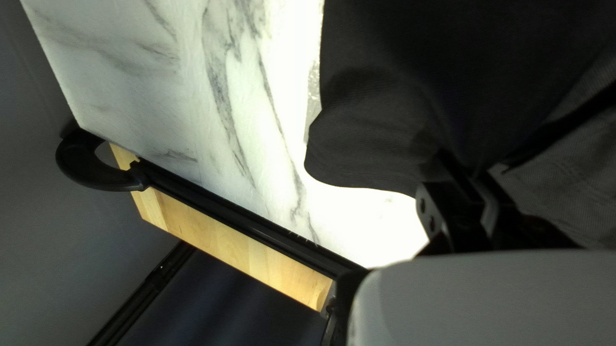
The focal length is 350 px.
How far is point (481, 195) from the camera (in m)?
0.122
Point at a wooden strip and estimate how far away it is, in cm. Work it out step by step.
Pixel: (232, 246)
Edges: (132, 195), (326, 296)
Apparent span = √((326 − 132)² + (296 − 195)²) = 219 px
Actual span ≈ 28.6 cm
Depth = focal length × actual span / apparent span = 350 × 28.6 / 219 = 45.7 cm
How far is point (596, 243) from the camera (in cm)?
17.1
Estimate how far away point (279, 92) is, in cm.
21.8
